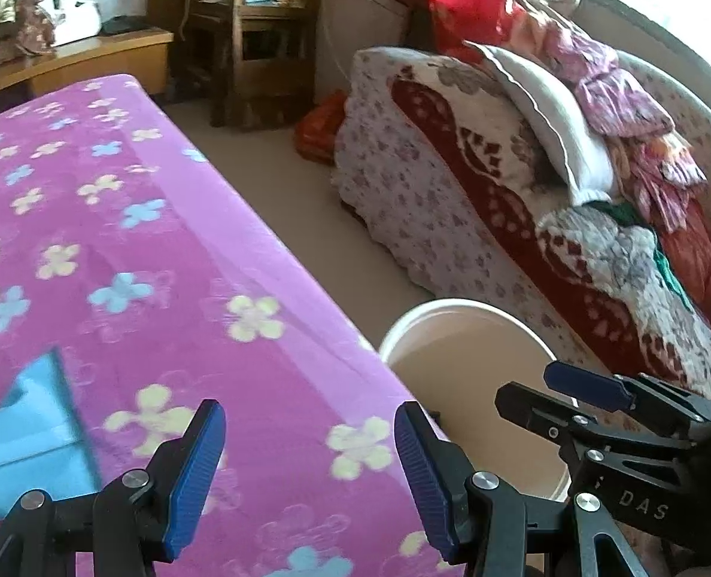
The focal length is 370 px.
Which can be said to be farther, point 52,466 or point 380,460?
point 380,460

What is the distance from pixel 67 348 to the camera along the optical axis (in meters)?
0.176

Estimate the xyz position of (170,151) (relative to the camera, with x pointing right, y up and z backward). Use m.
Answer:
(-0.195, 0.154, -0.346)

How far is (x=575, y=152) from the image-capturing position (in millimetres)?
558

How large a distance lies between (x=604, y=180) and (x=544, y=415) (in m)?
0.727

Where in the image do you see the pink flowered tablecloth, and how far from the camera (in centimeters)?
[171, 266], 24.2 centimeters

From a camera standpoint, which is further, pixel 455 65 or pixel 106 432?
pixel 455 65

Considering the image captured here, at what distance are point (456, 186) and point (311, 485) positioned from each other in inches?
25.57

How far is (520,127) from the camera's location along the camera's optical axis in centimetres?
63.1

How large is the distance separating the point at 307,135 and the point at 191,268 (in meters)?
1.097

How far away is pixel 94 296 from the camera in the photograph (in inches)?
8.15

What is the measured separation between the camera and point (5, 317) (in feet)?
0.565

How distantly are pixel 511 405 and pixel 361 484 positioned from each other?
0.293 feet

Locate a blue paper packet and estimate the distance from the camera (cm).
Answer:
(21, 445), 11.3 cm

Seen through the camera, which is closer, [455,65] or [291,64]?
[455,65]

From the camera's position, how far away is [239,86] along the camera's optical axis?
1142 millimetres

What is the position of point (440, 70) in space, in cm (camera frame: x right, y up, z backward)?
(18.7, 45.2, -65.5)

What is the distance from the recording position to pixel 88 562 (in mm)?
106

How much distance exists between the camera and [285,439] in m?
0.185
